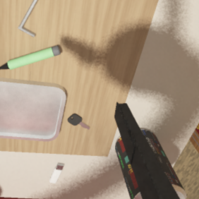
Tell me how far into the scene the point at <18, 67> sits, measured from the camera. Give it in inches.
roughly 12.5 in

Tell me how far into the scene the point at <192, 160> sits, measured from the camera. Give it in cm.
roughly 199.5 cm

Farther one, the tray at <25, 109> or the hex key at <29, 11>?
the tray

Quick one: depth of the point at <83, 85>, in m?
roughly 0.354 m

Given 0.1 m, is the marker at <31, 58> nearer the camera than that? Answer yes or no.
no

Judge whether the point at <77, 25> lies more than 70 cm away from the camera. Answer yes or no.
no

